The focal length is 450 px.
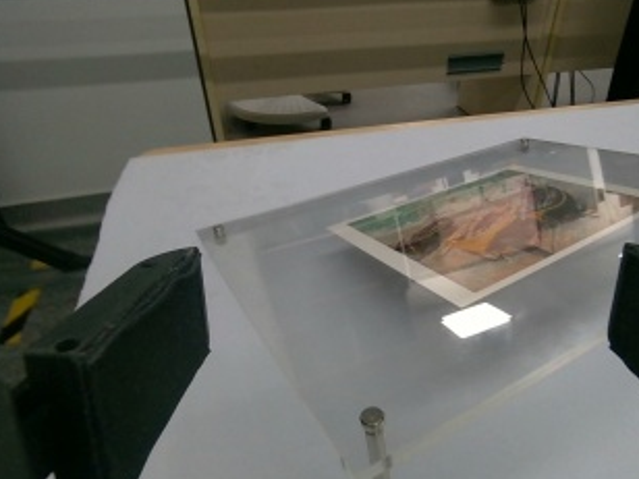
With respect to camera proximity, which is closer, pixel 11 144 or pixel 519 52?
pixel 11 144

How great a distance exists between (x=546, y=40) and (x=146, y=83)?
127.6cm

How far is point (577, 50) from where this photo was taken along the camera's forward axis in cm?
148.1

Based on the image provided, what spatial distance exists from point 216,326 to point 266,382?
2.07 inches

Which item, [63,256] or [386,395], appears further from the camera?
[63,256]

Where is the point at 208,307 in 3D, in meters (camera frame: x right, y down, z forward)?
(-0.067, 0.042, 0.283)

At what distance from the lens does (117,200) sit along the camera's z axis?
1.289 ft

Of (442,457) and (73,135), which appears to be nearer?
(442,457)

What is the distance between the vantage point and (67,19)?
1.140 meters

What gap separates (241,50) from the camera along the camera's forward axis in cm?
133.3

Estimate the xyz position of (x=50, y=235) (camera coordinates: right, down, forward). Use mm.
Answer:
(-788, -12, 1401)

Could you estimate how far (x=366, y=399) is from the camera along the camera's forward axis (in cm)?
15.0

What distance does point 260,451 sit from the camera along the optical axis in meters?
0.205

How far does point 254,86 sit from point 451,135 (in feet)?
3.436

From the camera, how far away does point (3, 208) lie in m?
1.341

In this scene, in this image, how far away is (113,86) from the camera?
1239 millimetres

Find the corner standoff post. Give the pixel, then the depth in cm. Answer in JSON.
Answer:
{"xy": [372, 421], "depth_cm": 13.1}

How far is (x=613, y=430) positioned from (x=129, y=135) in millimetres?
1362
